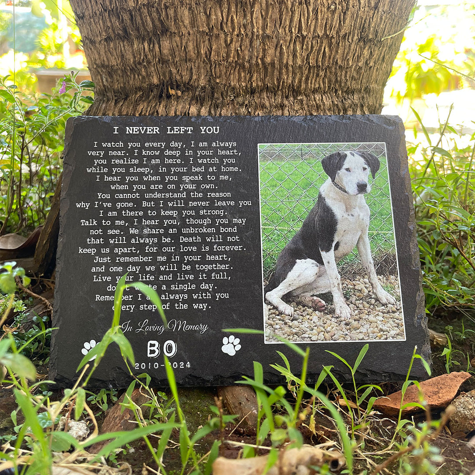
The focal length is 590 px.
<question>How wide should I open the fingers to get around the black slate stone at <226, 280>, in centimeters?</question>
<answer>In reality, the black slate stone at <226, 280> is 28.8 centimeters wide.</answer>
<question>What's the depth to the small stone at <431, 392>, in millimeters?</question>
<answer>The small stone at <431, 392> lies at roughly 457 millimeters from the camera.</answer>
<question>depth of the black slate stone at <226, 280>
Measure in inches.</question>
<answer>The distance from the camera to the black slate stone at <226, 280> is 18.6 inches.</answer>
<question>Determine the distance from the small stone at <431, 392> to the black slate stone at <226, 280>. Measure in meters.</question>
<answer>The distance separating the small stone at <431, 392> and the black slate stone at <226, 280> is roughly 0.181 meters.</answer>
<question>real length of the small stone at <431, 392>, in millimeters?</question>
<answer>Measured along its longest side, the small stone at <431, 392> is about 78 millimeters.</answer>
